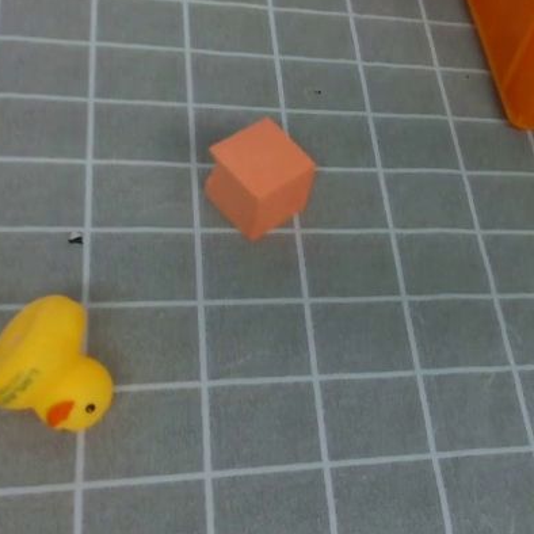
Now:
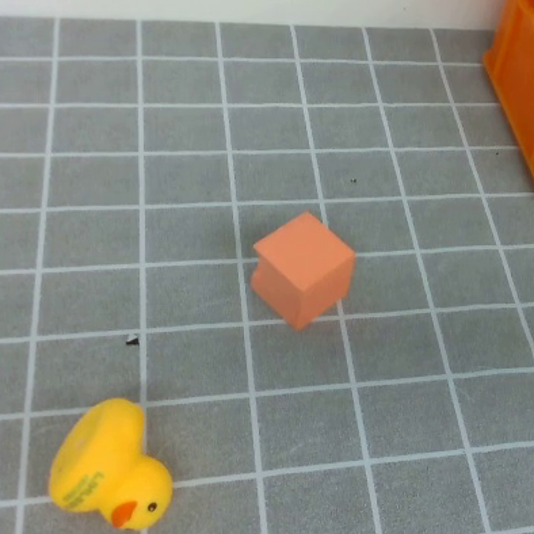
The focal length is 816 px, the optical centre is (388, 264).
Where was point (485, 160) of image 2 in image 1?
[455, 82]
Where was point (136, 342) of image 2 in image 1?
[79, 240]
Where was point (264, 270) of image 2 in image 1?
[220, 176]
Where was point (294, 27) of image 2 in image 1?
out of view
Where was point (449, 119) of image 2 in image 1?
[421, 37]
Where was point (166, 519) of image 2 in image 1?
[104, 423]
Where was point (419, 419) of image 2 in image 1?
[371, 338]
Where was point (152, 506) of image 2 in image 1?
[90, 407]
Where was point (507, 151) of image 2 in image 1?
[478, 74]
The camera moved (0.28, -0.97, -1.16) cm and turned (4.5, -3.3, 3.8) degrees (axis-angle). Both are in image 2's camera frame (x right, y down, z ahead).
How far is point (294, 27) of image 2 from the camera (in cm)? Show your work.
Same point in image 1: out of view, so can't triangulate
Depth by eye ≈ 55.6 cm
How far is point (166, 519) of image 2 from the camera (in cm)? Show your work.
Same point in image 1: (104, 423)
Lens distortion: small
Without the rotation = (104, 423) rotated by (-4.5, 3.3, -3.8) degrees = (164, 504)
Disparity in y = 504 − 519 = -15 px
Pixels from centre = 504 − 264 = 240 px
Depth = (focal length × move down − pixels from centre × move ahead) / disparity = (816 × (-0.97) − 240 × (-1.16)) / (-15) = (-791.52 − (-278.4)) / (-15) = -513.12 / (-15) = 34.2 cm
